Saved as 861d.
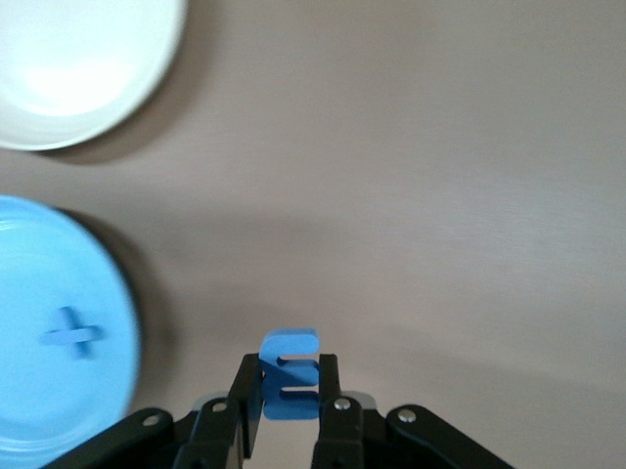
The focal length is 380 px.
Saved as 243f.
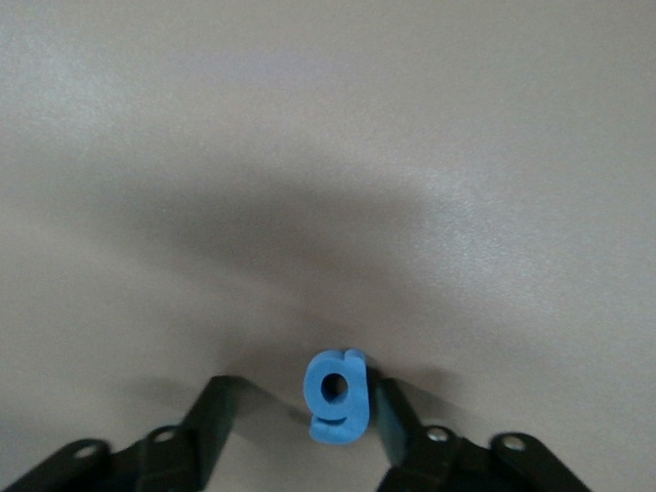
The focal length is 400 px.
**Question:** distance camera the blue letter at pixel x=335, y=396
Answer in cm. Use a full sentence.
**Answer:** Relative to the camera, the blue letter at pixel x=335, y=396 sits at a depth of 14.6 cm.

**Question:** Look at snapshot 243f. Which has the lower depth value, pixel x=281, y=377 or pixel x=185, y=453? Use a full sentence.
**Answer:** Of the two, pixel x=281, y=377 and pixel x=185, y=453, the one nearest the camera is pixel x=185, y=453.

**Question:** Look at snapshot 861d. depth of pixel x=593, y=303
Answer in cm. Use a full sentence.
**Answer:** By my estimate, pixel x=593, y=303 is 24.6 cm from the camera.

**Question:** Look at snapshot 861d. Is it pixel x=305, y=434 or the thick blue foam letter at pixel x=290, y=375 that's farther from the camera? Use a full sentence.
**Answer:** Looking at pixel x=305, y=434 and the thick blue foam letter at pixel x=290, y=375, the one further back is pixel x=305, y=434.

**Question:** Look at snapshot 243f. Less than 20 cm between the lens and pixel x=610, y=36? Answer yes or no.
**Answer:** Yes.

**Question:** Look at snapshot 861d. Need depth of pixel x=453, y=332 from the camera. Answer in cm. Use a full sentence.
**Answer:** The depth at pixel x=453, y=332 is 25.4 cm.

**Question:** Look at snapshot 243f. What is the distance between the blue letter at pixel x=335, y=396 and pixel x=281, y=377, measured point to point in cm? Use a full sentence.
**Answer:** The estimated distance from pixel x=281, y=377 to the blue letter at pixel x=335, y=396 is 2.2 cm.

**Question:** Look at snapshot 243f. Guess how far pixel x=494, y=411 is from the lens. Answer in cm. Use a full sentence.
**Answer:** The camera is separated from pixel x=494, y=411 by 14.6 cm.

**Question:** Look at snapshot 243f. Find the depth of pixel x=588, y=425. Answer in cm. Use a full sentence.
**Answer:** Measured from the camera, pixel x=588, y=425 is 14.4 cm away.

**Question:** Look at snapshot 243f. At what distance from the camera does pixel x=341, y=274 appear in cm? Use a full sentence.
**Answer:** From the lens, pixel x=341, y=274 is about 14.6 cm away.

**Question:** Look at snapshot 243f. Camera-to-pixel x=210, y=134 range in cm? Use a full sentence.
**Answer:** Looking through the camera, pixel x=210, y=134 is about 14.6 cm away.

